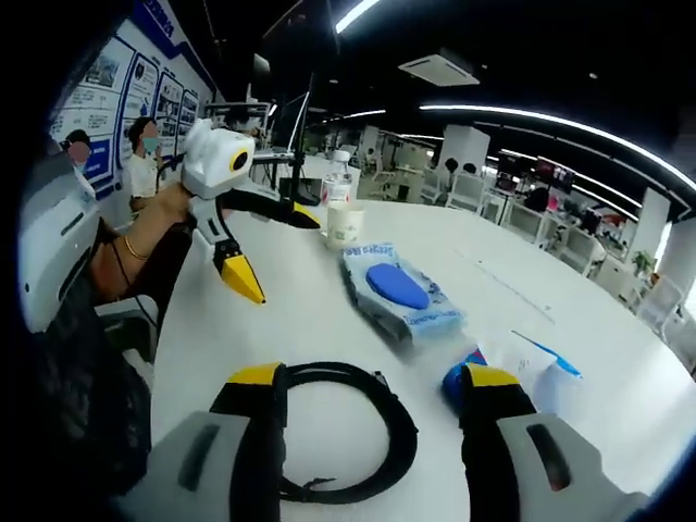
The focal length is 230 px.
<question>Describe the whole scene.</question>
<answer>A white table in a large open office holds a coiled black cable, a soft pack with a blue lid, a light-coloured cup, a clear bottle and some blue and white packaging. Two gripper jaws with yellow tips reach in from the bottom, and a person on the left has another white and black gripper with yellow tips. Behind them are rows of desks and chairs, a wall of posters and a few people.</answer>
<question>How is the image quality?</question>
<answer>The view is strongly curved by a wide-angle lens, with dark corners and a somewhat soft, low-detail look.</answer>
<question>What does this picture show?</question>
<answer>It shows yellow-tipped grippers over a white table in an office, with a coiled black cable, a blue and white wipes pack, a cup and a bottle on the table.</answer>
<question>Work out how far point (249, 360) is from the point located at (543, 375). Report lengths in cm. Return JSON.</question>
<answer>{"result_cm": 25.9}</answer>
